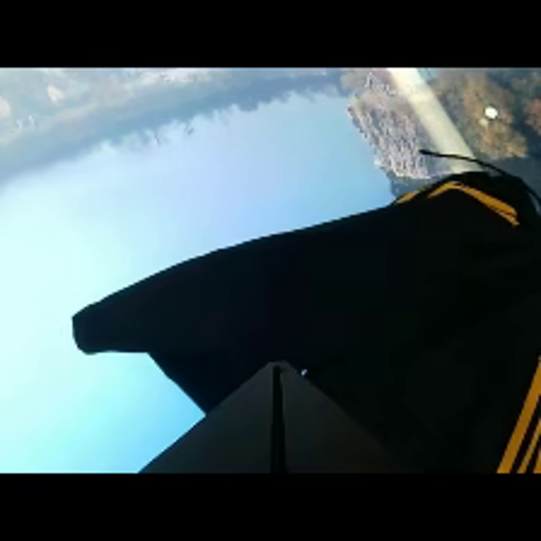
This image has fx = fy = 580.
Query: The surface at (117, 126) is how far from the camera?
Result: ~53.5cm.
